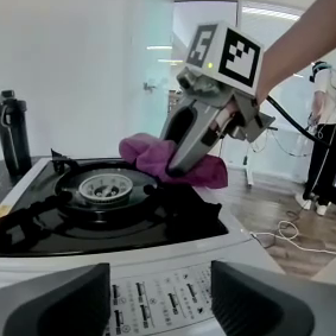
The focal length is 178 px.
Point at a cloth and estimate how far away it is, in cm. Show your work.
Position in the image: (155, 158)
Endpoints: (119, 146), (227, 182)
Apparent span = sqrt((227 - 119)**2 + (182 - 146)**2) = 114 px
Real span ~ 16.5 cm
Depth = focal length * real span / apparent span = 178 * 16.5 / 114 = 25.8 cm
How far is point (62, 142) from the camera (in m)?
1.135
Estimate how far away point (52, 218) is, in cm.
15.1
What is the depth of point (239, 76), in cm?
17.0
